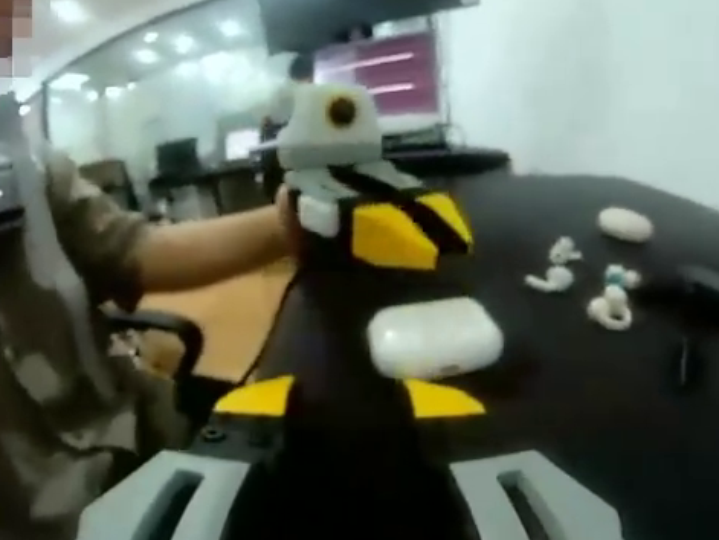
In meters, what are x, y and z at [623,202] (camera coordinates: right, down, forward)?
(0.412, -0.090, 0.370)

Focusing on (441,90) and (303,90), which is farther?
(441,90)

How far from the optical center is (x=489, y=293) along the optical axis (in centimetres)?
19.7

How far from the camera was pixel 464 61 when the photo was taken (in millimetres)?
1446

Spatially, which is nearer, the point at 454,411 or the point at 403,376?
the point at 454,411

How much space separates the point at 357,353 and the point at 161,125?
309.1 cm

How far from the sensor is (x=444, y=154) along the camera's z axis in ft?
4.085

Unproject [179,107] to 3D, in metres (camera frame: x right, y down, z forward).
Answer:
(-1.598, -1.395, 2.262)

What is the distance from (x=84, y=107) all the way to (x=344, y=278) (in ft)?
12.356

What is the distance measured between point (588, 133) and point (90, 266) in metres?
1.100

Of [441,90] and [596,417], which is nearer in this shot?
[596,417]

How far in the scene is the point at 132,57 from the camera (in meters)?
1.989

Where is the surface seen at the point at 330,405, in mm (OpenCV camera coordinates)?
(-12, 57, 127)

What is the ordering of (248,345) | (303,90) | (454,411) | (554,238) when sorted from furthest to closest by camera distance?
(248,345) > (554,238) > (303,90) > (454,411)

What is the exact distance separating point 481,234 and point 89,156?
12.164ft

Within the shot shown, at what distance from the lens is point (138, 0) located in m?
1.613

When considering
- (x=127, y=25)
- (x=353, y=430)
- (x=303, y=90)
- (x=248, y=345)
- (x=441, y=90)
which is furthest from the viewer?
(x=127, y=25)

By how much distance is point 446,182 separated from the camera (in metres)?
0.600

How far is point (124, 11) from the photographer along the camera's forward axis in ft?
5.402

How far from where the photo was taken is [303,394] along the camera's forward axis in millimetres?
135

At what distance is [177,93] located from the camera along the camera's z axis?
87.10 inches

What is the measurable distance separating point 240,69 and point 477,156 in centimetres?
212.9

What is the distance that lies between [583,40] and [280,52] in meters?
0.882
